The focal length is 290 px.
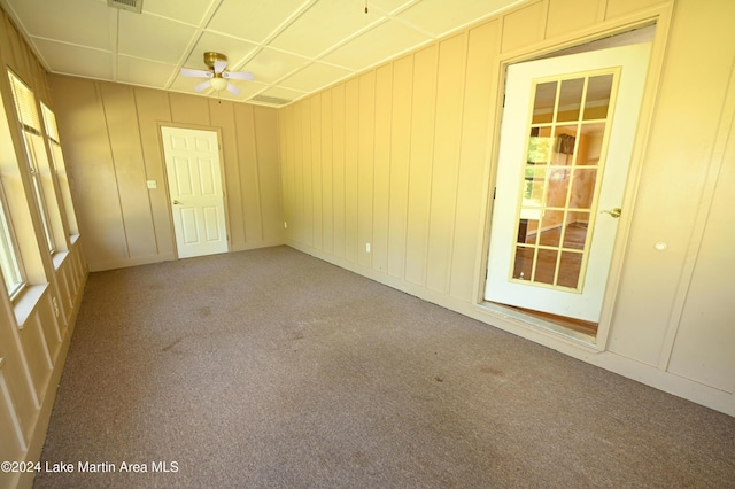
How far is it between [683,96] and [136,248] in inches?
241

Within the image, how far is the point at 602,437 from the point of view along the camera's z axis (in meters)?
1.59

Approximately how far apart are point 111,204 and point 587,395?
19.0 ft

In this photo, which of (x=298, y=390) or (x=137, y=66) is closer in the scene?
(x=298, y=390)

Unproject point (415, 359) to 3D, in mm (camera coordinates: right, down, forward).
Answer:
(366, 886, 2262)

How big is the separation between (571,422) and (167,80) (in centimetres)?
553

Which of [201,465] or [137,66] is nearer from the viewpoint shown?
[201,465]

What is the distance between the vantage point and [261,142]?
542 centimetres

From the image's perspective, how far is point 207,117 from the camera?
4820 mm

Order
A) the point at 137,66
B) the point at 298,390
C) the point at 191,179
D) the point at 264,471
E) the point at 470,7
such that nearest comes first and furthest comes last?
the point at 264,471 → the point at 298,390 → the point at 470,7 → the point at 137,66 → the point at 191,179

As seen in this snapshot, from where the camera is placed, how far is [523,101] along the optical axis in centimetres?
242

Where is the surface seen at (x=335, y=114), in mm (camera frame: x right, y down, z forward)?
(-449, -1854, 4191)

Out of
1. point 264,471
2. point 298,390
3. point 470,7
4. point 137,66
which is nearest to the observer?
point 264,471

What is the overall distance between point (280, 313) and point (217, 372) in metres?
0.94

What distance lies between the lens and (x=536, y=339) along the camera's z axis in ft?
8.17

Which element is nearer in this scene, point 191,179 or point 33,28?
point 33,28

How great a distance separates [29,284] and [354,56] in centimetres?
338

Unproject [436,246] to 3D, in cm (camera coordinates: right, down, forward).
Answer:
(74, 2, 314)

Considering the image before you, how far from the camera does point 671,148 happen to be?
180cm

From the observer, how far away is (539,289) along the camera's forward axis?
2555 millimetres

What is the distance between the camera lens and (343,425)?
1.64 metres

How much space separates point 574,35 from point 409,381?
2.67m

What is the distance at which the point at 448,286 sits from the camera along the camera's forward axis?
3084 millimetres
